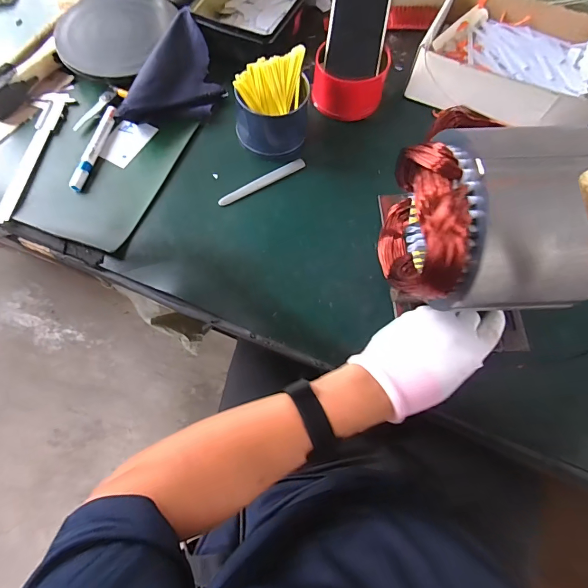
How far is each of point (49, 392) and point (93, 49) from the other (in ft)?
3.169

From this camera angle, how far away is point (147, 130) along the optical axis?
532 mm

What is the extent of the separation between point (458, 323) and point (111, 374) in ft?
3.512

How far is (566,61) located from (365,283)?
0.457 m

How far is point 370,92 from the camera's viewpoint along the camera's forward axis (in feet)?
1.746

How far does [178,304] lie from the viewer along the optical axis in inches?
17.22

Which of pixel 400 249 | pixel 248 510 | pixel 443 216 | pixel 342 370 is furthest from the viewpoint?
pixel 248 510

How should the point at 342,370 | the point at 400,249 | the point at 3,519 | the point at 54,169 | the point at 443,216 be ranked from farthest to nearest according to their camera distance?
1. the point at 3,519
2. the point at 54,169
3. the point at 400,249
4. the point at 342,370
5. the point at 443,216

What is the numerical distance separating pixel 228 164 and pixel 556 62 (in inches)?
19.46

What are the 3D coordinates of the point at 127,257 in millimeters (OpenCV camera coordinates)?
(-211, -47, 453)

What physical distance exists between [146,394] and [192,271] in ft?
2.656

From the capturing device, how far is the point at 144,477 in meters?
0.287

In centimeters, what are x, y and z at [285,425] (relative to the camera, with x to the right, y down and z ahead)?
(-1.0, 11.2, 33.0)

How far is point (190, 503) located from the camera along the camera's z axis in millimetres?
284

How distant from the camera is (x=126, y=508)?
0.260 metres

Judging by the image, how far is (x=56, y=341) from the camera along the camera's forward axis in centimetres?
116.1

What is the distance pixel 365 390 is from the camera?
35.2 centimetres

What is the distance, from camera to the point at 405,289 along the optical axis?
1.120 feet

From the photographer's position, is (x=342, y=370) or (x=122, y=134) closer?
(x=342, y=370)

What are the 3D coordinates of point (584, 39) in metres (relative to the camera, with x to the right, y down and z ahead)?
(0.414, -0.368, 0.557)

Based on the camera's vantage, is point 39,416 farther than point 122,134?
Yes

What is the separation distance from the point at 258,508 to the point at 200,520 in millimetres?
187

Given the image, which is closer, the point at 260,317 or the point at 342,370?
the point at 342,370
